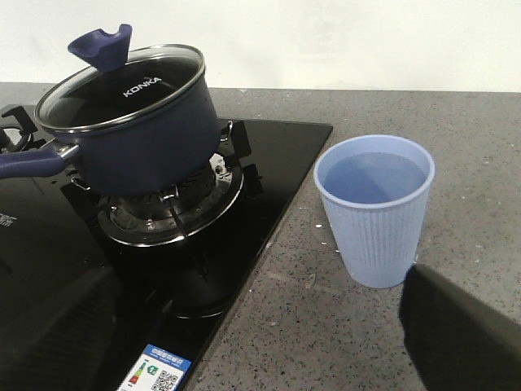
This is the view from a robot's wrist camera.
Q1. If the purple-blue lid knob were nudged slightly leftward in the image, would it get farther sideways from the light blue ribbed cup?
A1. Yes.

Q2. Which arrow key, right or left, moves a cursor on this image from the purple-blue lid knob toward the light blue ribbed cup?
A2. Right.

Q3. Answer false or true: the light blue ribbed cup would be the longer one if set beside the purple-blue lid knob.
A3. True.

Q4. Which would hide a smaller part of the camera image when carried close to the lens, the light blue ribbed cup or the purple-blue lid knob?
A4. The purple-blue lid knob.

